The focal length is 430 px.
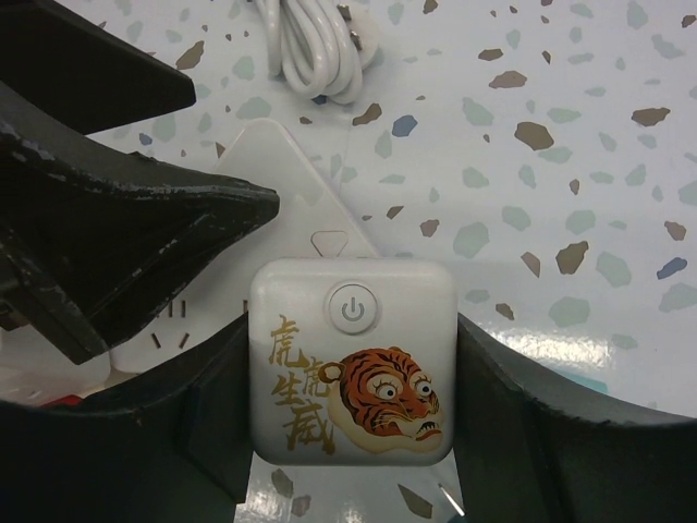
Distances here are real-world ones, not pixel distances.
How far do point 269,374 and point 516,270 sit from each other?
14.7 centimetres

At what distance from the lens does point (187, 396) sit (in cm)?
8.2

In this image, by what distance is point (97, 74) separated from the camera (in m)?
0.162

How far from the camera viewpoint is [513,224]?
22.1cm

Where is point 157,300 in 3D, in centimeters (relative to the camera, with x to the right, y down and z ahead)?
(-6.8, 1.1, 14.5)

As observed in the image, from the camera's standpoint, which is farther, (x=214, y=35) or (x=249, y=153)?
(x=214, y=35)

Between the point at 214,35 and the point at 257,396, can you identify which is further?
the point at 214,35

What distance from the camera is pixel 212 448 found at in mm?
94

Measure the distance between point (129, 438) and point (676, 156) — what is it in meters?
0.268

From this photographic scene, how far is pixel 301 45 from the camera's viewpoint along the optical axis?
0.777 feet

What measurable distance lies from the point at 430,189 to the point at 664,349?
0.444 ft

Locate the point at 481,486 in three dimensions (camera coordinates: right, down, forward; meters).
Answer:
(0.029, 0.050, 0.098)

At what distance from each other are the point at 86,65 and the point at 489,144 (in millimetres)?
190

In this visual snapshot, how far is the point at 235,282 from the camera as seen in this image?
0.185 metres

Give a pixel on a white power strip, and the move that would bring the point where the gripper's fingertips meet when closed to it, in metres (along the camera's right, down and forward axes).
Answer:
(285, 174), offset (-0.030, -0.059, 0.042)

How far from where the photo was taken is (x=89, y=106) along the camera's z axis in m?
0.170

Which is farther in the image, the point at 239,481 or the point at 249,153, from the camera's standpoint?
the point at 249,153

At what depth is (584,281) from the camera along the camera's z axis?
0.685 ft

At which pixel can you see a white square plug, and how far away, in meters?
[351,360], 0.113 meters
